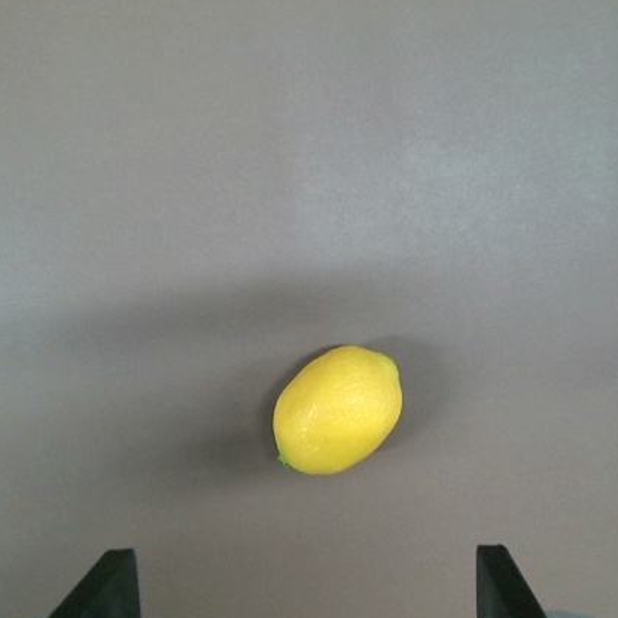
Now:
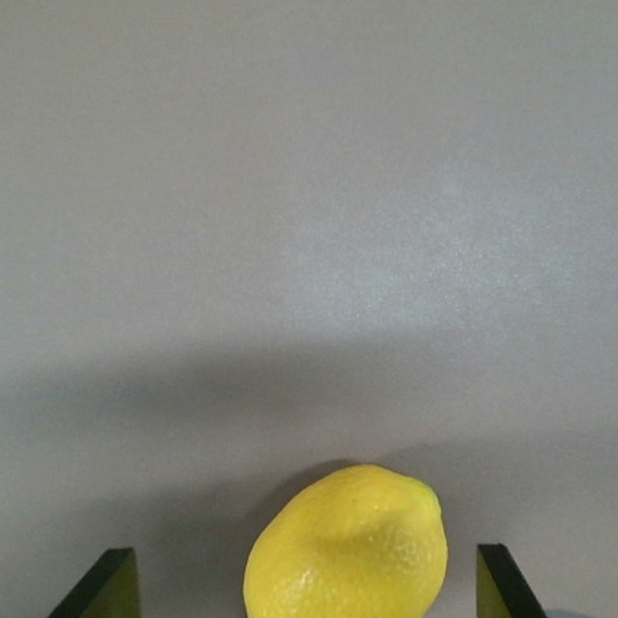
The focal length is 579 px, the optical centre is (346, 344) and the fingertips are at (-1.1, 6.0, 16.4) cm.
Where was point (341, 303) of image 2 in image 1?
[335, 238]
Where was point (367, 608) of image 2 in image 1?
[350, 427]
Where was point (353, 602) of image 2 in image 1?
[342, 423]
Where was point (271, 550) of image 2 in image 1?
[291, 397]
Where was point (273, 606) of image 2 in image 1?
[293, 428]
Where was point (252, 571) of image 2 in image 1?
[279, 409]
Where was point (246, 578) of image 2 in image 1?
[275, 414]
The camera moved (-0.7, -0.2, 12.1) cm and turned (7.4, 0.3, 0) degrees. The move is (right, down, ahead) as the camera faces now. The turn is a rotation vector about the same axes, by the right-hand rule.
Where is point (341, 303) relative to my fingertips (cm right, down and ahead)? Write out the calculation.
Same point in image 1: (335, 238)
Lens distortion: small, but the shift is too small to rely on once the turn is undone
Depth ~ 24.8 cm
Right of the camera = (x - centre x) * depth / focal length = (341 - 346) * 24.8 / 579 = -0.2 cm
Down from the camera = (y - centre y) * depth / focal length = (303 - 344) * 24.8 / 579 = -1.8 cm
Offset = (right, down, depth) - fingertips = (-0.2, -1.8, 24.8) - (-1.1, 6.0, 16.4) = (0.9, -7.8, 8.4) cm
Between the fingers? no
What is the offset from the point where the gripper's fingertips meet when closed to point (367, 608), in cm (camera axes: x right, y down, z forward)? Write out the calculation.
Same point in image 1: (350, 427)
Lens distortion: small
With the camera's turn undone = (350, 427) rotated by (-7.4, -0.3, 0) degrees = (347, 505)
Disparity in y = 505 - 608 = -103 px
Pixels from centre = 505 - 344 = 161 px
Depth = (focal length * move down - pixels from centre * move ahead) / disparity = (579 * (-0.2) - 161 * 12.1) / (-103) = (-115.8 - 1948.1) / (-103) = -2063.9 / (-103) = 20.0 cm
Right of the camera = (x - centre x) * depth / focal length = (367 - 346) * 20.0 / 579 = 0.7 cm
Down from the camera = (y - centre y) * depth / focal length = (608 - 344) * 20.0 / 579 = 9.1 cm
Offset = (right, down, depth) - fingertips = (0.7, 9.1, 20.0) - (-1.1, 6.0, 16.4) = (1.8, 3.1, 3.6) cm
Between the fingers? no
